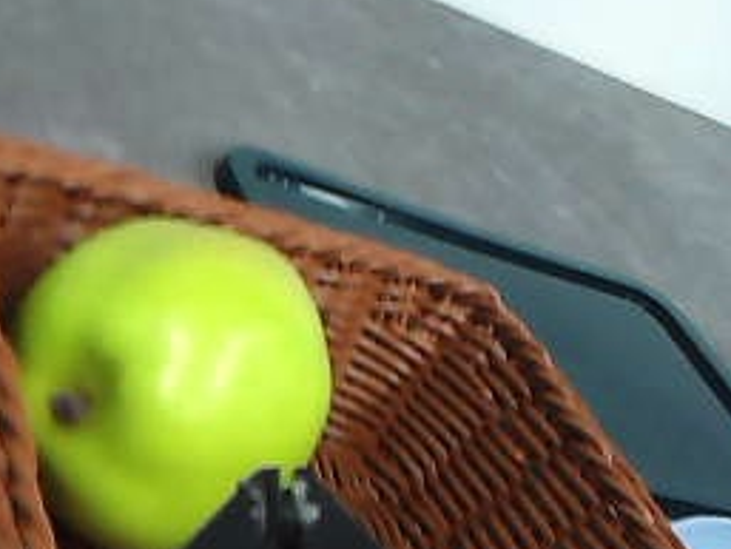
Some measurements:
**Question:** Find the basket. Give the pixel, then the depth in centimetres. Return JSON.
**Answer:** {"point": [490, 453], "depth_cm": 37}

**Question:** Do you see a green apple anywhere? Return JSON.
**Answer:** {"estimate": true}

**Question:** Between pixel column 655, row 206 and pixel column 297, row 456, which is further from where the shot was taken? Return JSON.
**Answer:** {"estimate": "pixel column 655, row 206"}

